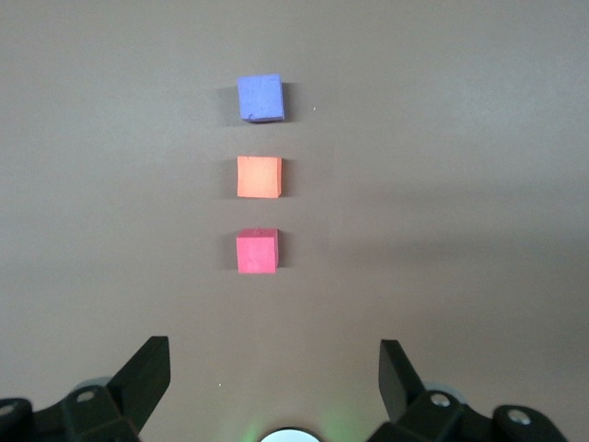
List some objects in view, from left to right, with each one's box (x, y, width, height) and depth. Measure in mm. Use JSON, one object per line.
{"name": "blue cube", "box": [237, 74, 48, 48], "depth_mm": 516}
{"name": "pink cube", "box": [237, 228, 42, 45], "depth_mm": 563}
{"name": "orange cube", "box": [237, 156, 45, 42], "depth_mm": 538}

